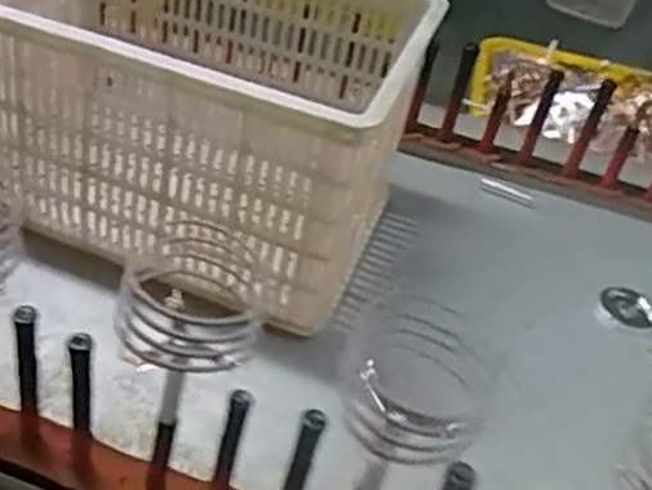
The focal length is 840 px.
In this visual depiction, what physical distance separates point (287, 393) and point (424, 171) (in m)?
0.42

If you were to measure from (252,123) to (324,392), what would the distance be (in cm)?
24.1

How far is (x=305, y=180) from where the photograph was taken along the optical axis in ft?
2.39

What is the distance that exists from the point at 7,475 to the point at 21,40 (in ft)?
1.23

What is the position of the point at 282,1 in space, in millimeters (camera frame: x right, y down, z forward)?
(-50, -276, 931)

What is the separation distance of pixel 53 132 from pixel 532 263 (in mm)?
561

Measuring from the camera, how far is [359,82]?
0.97 metres

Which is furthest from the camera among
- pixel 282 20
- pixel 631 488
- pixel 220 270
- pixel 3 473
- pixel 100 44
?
pixel 282 20

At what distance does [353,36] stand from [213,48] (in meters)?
0.18

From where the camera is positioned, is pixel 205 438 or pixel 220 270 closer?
pixel 205 438

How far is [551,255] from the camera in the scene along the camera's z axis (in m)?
1.01

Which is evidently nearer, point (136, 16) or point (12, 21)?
point (12, 21)

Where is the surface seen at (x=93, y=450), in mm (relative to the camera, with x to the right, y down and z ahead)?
(-186, 163, 662)

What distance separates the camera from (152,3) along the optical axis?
3.220 feet

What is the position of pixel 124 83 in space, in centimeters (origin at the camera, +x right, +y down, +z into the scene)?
(-18.3, -14.6, 73.5)

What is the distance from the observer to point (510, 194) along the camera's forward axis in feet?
3.51

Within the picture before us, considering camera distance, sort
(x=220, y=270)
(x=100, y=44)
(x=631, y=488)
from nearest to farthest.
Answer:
(x=631, y=488), (x=100, y=44), (x=220, y=270)

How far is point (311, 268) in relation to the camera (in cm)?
79.4

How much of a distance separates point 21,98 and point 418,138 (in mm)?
518

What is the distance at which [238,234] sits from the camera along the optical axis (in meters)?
0.81

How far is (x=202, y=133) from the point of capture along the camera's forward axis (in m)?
0.73

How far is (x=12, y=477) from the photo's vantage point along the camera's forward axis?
645mm
